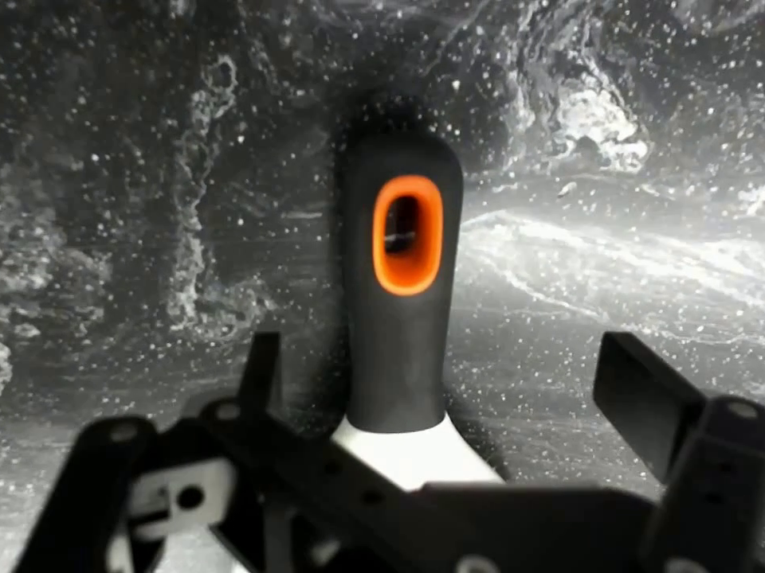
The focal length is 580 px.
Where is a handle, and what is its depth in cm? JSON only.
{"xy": [402, 168], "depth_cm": 16.7}
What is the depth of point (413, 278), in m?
0.183
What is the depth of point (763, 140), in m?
0.199
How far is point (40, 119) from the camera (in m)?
0.175
